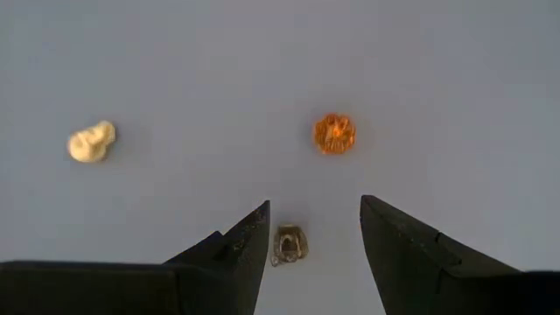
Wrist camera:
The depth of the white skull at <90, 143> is 14.4 centimeters.
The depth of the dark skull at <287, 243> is 15.1 centimeters.
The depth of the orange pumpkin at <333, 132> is 15.4 centimeters.
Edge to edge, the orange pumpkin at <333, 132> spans 2.3 centimeters.
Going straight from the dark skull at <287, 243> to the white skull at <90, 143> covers 11.5 centimeters.
